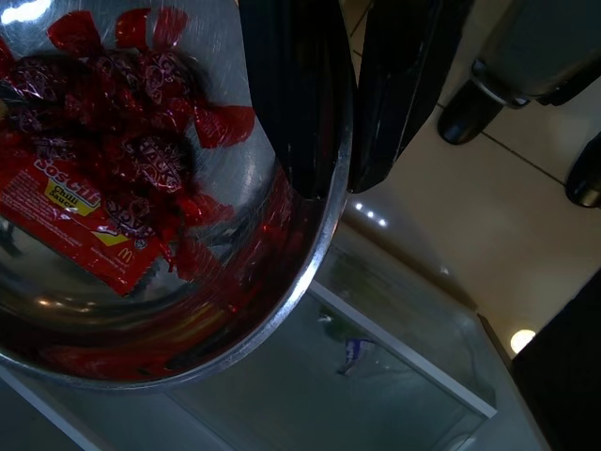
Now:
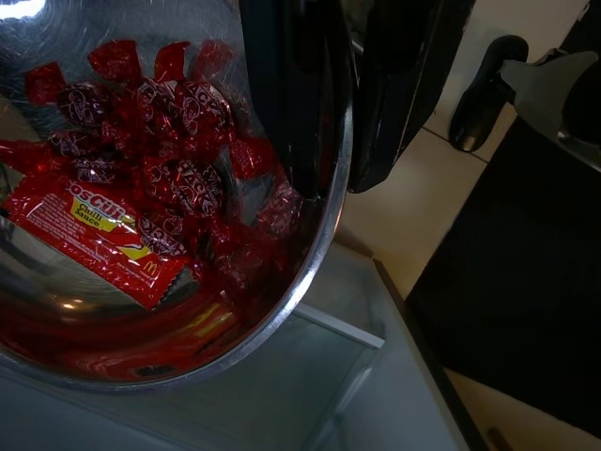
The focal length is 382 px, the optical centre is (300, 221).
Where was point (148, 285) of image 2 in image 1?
moved
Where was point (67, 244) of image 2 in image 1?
moved
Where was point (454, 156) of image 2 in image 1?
hidden
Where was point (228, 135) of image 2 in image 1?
moved
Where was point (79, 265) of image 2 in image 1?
moved
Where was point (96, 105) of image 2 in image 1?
moved
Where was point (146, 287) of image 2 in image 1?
moved
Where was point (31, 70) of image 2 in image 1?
out of view
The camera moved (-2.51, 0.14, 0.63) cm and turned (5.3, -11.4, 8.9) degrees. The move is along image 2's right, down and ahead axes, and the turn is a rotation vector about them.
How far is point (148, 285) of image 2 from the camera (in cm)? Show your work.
Match in image 1: it moved, so can't triangulate
Depth by eye ≈ 14.8 cm
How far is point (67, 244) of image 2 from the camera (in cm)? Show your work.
Match in image 1: it moved, so can't triangulate
Depth by eye ≈ 14.5 cm
